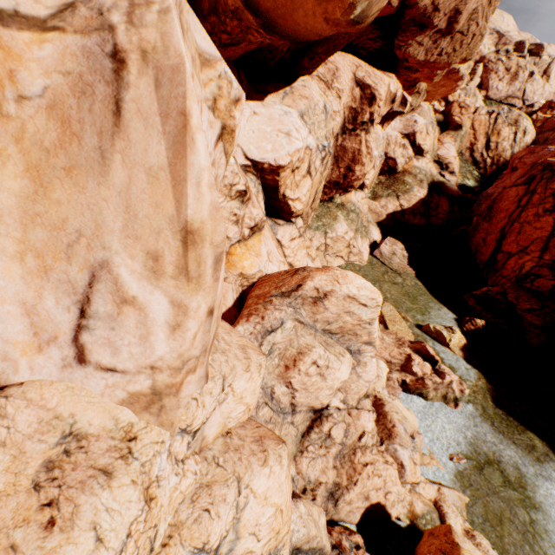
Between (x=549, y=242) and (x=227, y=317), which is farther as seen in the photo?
(x=549, y=242)

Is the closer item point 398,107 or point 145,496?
point 145,496

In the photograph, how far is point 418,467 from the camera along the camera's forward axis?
31.1 ft

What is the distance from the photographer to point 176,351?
3.11 m

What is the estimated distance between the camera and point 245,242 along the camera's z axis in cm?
1070

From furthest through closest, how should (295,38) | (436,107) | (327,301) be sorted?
1. (436,107)
2. (295,38)
3. (327,301)

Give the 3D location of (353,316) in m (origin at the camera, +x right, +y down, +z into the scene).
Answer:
(2.45, 1.24, 8.95)

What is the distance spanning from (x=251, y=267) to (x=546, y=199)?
22.0 metres

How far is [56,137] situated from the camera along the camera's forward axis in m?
2.79

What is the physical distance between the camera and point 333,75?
14.0 metres

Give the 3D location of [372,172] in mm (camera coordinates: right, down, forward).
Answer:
(7229, -8021, 21125)

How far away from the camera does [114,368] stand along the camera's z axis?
305 centimetres

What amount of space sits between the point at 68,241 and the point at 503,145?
50011 millimetres

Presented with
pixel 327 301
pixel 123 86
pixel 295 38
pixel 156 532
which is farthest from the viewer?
pixel 295 38

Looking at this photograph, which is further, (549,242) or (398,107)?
(398,107)

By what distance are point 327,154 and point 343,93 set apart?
460cm

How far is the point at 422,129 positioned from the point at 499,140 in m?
16.5

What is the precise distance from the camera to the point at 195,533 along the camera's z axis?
127 inches

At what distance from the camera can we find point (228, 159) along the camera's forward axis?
28.3ft

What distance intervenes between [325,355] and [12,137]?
25.2 feet

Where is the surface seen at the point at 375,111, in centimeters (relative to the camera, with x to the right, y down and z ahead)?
(581, -989, 1653)

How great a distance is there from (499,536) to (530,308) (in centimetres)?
1340

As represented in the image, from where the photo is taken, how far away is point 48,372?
2.95 metres
